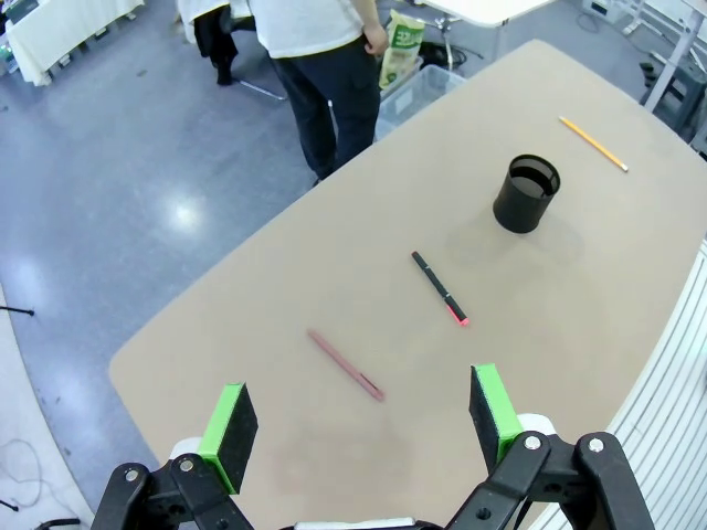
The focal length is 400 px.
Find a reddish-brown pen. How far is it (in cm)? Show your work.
Location: (345, 366)
Edge pixels: (309, 331), (382, 399)
Size in the image = √((382 − 309)² + (399 − 331)²) = 100 px
True size ≈ 14.0 cm
Depth = focal length × true size / size in the image = 400 × 14.0 / 100 = 56.0 cm
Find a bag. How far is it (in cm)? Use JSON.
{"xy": [403, 45], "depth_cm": 177.6}
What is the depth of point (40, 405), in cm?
141.9
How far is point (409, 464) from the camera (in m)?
0.480
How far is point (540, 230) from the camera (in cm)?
61.4
